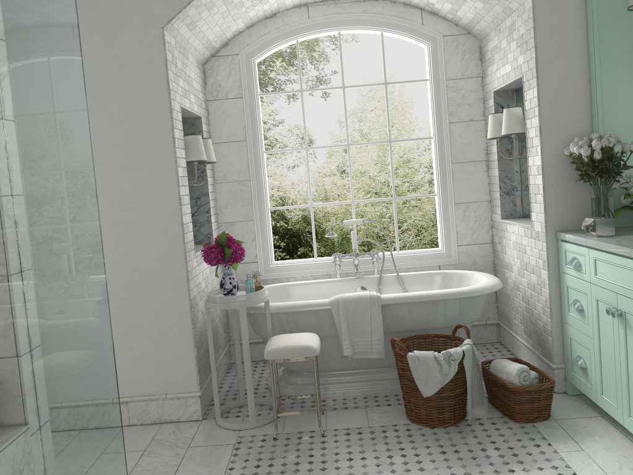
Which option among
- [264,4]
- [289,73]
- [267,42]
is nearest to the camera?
[264,4]

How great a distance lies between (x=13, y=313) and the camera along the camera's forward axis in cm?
185

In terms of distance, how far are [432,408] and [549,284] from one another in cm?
120

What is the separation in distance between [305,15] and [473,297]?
283 cm

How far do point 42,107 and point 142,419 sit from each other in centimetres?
257

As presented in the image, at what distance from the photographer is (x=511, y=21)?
13.4ft

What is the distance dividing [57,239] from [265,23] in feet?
10.9

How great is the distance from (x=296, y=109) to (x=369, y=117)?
1.34m

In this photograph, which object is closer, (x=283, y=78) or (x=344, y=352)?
(x=344, y=352)

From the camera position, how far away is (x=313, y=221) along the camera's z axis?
5.03 m

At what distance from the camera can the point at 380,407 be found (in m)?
3.86

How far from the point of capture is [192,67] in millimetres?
4490

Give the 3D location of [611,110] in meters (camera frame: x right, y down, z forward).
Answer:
(1.97, -0.69, 3.66)

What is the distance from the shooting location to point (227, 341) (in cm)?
498

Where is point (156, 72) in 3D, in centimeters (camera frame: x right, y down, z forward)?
(-110, -97, 374)

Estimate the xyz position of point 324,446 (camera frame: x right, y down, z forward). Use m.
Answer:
(0.05, 1.42, 3.37)

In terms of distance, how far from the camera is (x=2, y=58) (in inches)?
75.0

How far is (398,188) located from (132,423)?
7.05 m

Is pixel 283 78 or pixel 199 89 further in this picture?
pixel 283 78

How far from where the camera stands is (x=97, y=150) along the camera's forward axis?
379 cm

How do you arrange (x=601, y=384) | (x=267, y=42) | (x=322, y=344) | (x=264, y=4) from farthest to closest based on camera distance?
(x=267, y=42) → (x=264, y=4) → (x=322, y=344) → (x=601, y=384)

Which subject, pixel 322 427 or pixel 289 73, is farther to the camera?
pixel 289 73

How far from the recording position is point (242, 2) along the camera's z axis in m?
4.28
